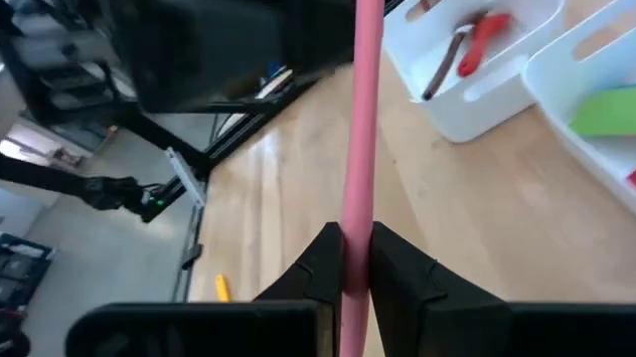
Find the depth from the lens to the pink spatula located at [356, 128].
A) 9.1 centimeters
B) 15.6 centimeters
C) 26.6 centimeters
A
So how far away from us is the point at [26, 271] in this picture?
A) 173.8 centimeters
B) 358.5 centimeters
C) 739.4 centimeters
B
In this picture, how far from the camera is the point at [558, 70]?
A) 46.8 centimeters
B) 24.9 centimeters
B
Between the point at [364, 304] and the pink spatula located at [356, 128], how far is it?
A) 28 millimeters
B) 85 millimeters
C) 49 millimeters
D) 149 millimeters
C
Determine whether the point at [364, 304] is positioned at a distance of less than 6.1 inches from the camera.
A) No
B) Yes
B
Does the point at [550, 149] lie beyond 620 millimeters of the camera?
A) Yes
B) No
B
